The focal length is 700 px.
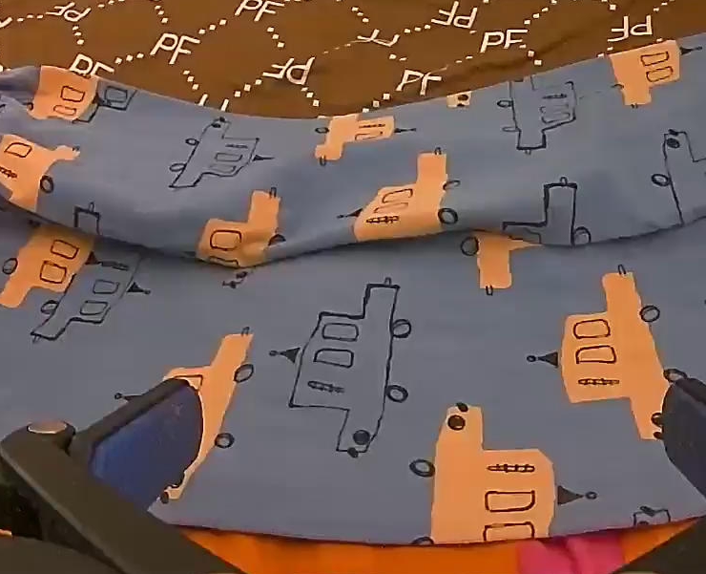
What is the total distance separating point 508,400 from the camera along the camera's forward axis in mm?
273

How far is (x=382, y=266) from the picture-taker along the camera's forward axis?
1.121 feet

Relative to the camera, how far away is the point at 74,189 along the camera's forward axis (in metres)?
0.356

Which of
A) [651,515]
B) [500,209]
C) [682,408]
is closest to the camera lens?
[682,408]

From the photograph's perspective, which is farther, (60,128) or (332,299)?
(60,128)

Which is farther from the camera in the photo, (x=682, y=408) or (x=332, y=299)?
(x=332, y=299)

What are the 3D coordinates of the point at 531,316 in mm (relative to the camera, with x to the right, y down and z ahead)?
(78, 14, 308)

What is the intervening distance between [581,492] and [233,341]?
16.8 centimetres

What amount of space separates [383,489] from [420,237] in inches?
5.73

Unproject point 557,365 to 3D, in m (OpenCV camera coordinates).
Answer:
(0.082, 0.033, 0.283)

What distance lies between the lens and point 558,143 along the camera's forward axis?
36.4 cm

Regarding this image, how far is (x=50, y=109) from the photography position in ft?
1.444

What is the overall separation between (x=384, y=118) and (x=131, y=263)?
0.182 m

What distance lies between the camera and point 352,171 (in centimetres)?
38.7

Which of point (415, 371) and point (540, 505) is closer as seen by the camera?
point (540, 505)

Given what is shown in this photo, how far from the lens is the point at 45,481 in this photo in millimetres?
78

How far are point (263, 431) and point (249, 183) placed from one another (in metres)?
0.151

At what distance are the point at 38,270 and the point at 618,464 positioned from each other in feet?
1.004

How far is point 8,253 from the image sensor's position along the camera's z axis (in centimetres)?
37.1

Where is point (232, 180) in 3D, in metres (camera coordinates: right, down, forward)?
(-0.065, -0.056, 0.381)

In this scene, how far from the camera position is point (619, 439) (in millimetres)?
242

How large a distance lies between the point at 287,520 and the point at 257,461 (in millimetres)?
31

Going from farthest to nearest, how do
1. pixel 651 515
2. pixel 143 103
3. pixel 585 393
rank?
pixel 143 103 > pixel 585 393 > pixel 651 515
